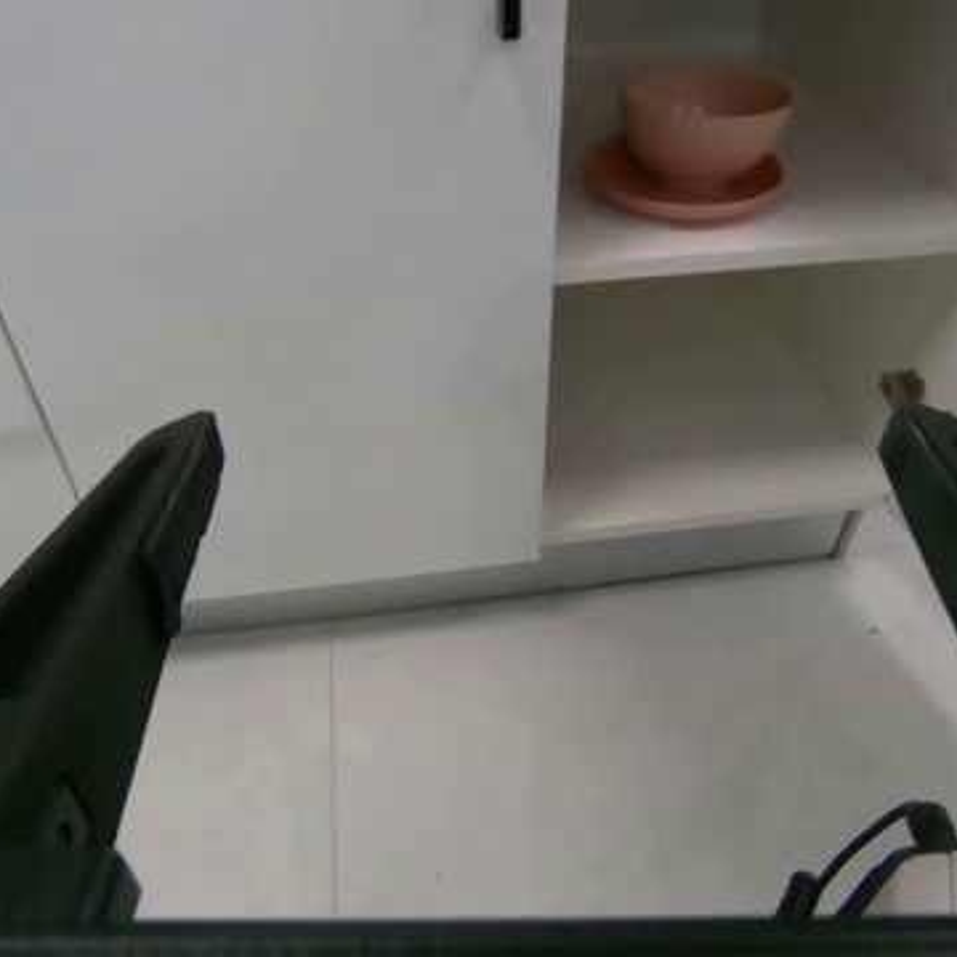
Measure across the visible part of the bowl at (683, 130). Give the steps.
Actual span ≈ 12.7 cm
Endpoints: (623, 130), (782, 130)
Apparent span = 782 - 623 = 159 px
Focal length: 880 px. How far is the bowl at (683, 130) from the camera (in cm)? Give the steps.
Depth = focal length · actual span / apparent span = 880 · 12.7 / 159 = 70.3 cm
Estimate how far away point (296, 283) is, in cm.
59.9
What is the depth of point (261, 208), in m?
0.562
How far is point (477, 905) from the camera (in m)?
0.693
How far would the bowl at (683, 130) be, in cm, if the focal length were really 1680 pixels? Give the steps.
Depth = focal length · actual span / apparent span = 1680 · 12.7 / 159 = 134.2 cm
